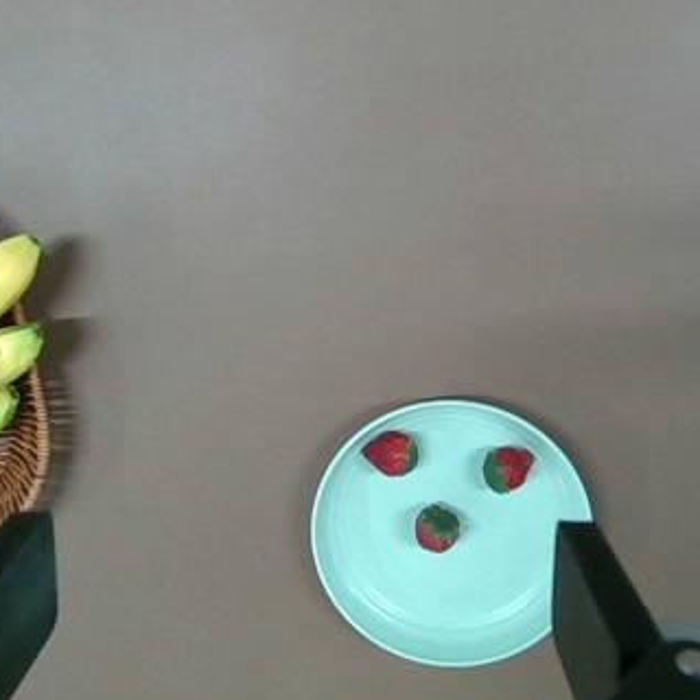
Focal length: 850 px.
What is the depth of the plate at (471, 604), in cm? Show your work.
True size ~ 19.9 cm
Edge pixels: (398, 655), (491, 405)
Size in pixels = sqrt((491 - 398)**2 + (655 - 405)**2) = 267 px
Depth = focal length * true size / size in pixels = 850 * 19.9 / 267 = 63.4 cm
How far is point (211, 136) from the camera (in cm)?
60.3
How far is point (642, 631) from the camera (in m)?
0.116
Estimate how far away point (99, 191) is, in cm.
61.3
